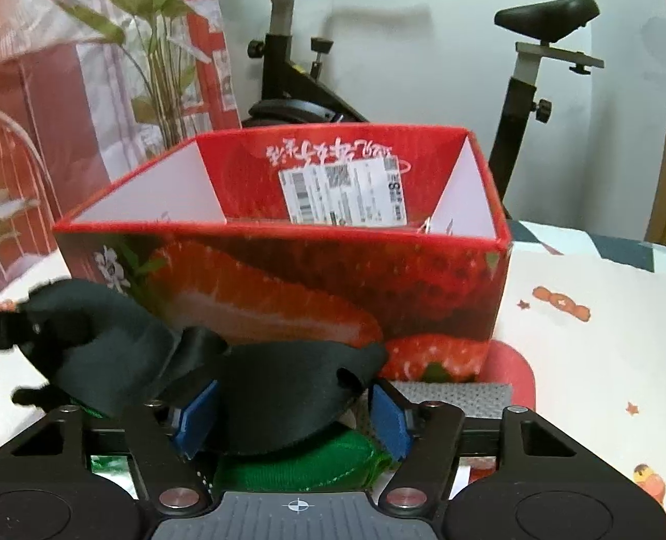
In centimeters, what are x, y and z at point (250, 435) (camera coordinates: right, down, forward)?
(-3.0, 6.2, 13.2)

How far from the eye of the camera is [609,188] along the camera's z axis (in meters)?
0.723

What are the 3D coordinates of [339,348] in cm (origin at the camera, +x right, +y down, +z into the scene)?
(0.3, 3.2, 15.3)

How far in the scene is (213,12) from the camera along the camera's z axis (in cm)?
68.1

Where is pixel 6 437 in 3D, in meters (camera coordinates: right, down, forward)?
(-0.265, 0.135, 0.209)

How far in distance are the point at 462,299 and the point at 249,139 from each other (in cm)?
30.3

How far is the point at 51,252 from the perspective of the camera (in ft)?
1.566

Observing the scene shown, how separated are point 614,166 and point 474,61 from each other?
0.468m

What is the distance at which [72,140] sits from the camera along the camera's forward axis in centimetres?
47.3

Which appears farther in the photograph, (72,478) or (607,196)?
(607,196)

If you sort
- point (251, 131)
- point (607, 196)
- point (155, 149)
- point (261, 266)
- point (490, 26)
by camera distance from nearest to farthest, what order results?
point (261, 266) < point (251, 131) < point (155, 149) < point (607, 196) < point (490, 26)

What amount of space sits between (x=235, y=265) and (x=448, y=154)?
24.5 cm

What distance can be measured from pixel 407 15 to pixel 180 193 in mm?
910

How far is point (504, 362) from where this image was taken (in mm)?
259

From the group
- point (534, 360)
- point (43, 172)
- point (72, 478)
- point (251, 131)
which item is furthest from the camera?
point (43, 172)

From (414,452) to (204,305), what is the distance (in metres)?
0.179

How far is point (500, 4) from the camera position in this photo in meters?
0.790

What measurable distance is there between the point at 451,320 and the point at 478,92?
0.993 metres

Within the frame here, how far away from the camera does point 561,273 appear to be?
13.53 inches

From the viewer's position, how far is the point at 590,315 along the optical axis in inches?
11.32

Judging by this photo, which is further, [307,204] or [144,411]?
[307,204]

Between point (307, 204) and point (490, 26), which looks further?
point (490, 26)

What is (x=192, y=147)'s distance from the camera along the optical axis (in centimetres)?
39.7
